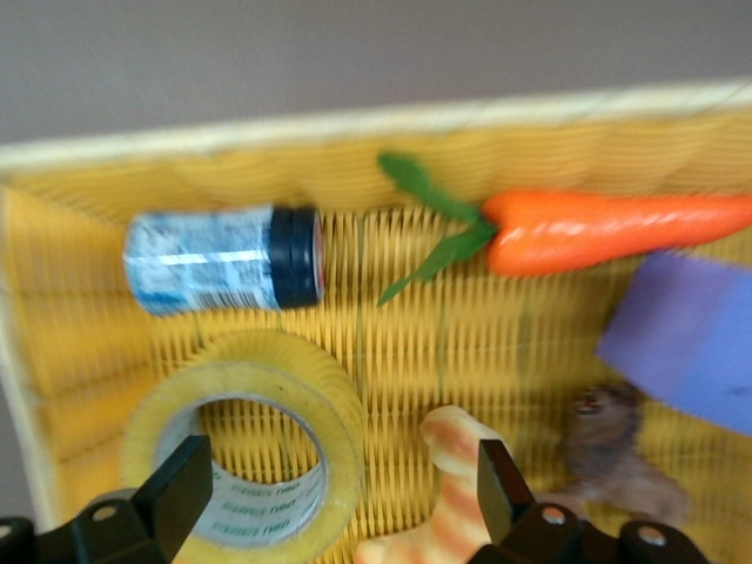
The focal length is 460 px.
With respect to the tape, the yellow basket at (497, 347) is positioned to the right in the frame.
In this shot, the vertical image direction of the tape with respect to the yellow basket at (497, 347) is down.
